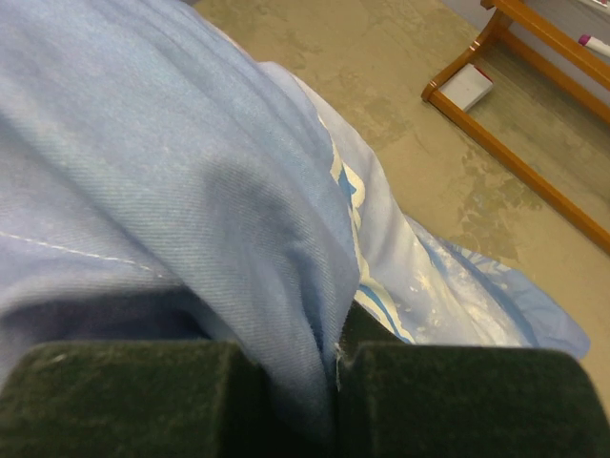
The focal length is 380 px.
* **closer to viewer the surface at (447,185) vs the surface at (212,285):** The surface at (212,285)
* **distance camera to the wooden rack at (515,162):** 51 centimeters
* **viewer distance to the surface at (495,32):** 54 centimeters
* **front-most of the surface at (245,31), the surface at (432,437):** The surface at (432,437)
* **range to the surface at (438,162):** 53 centimeters
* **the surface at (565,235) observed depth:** 50 centimeters
